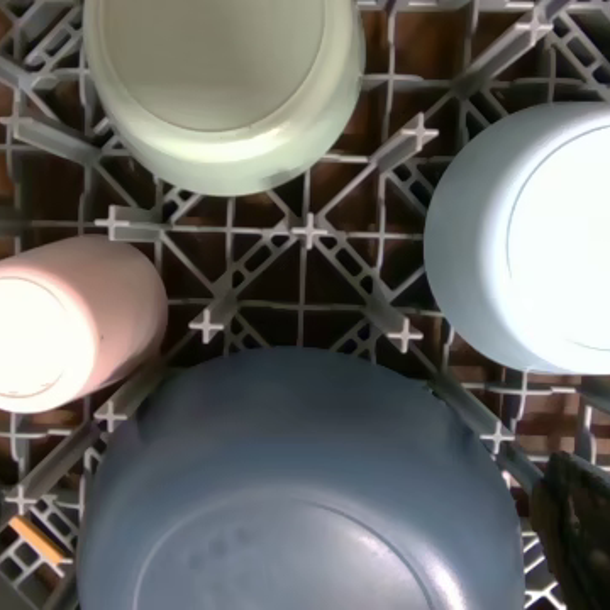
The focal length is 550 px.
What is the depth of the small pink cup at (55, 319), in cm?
20.5
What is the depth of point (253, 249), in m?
0.284
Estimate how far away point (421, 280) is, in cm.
28.2
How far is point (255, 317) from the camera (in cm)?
29.1
